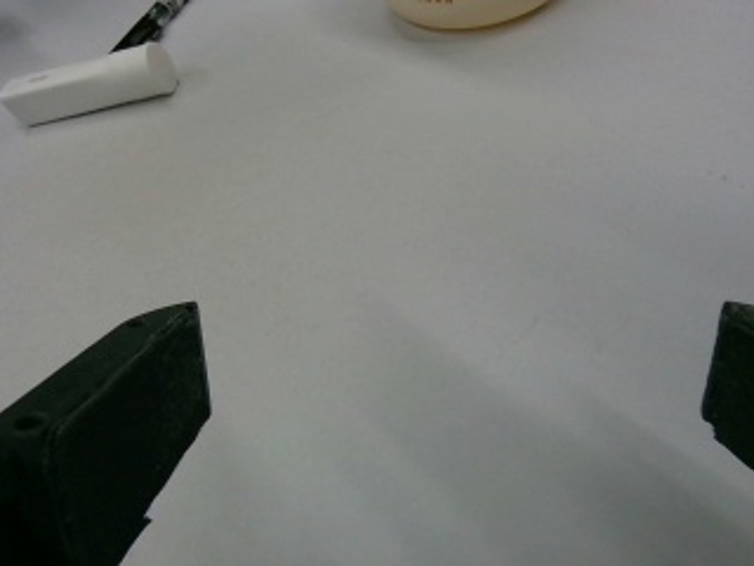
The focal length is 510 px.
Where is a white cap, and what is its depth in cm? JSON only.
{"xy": [90, 81], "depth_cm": 25.6}
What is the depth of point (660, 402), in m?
0.126
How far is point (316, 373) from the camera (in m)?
0.151
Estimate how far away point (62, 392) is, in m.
0.063
